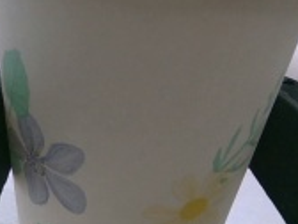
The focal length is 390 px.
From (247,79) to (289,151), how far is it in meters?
0.028

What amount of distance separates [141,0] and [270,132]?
53 millimetres

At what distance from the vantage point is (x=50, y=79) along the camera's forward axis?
2.50 inches

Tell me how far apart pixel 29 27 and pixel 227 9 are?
0.031 metres

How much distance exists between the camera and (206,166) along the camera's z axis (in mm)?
74

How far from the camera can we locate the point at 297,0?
0.062m

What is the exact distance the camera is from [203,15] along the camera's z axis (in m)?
0.055

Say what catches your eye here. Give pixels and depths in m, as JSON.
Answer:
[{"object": "flowered paper cup", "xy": [153, 111], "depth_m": 0.063}]

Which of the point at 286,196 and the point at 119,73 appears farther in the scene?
the point at 286,196

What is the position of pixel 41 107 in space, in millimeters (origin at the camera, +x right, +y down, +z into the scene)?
(-20, -1, 68)

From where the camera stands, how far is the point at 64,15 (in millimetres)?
56

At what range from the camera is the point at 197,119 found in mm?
66

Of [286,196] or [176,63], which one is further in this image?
[286,196]

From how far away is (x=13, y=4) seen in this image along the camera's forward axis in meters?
0.061

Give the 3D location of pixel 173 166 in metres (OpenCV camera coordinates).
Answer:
(0.004, 0.009, 0.070)

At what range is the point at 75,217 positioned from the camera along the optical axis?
7.9 centimetres

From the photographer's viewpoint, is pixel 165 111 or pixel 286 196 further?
pixel 286 196
